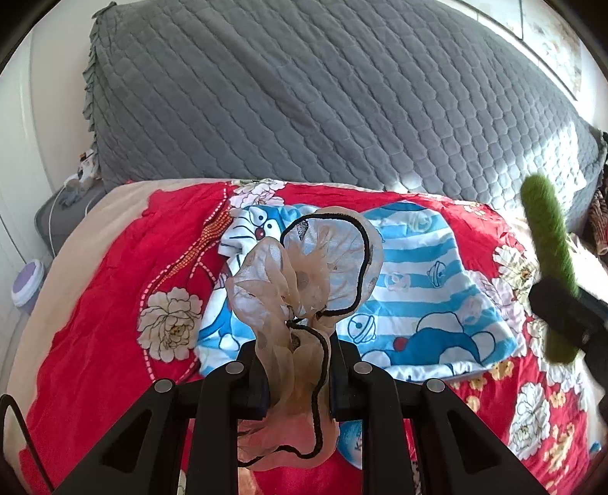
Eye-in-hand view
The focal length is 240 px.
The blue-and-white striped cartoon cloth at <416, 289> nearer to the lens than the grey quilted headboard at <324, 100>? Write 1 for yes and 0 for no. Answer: 1
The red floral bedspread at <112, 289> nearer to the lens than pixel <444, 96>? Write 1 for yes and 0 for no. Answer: 1
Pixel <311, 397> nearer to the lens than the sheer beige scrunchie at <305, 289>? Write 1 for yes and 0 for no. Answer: 1
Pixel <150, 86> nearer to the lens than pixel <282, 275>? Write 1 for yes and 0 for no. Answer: 0
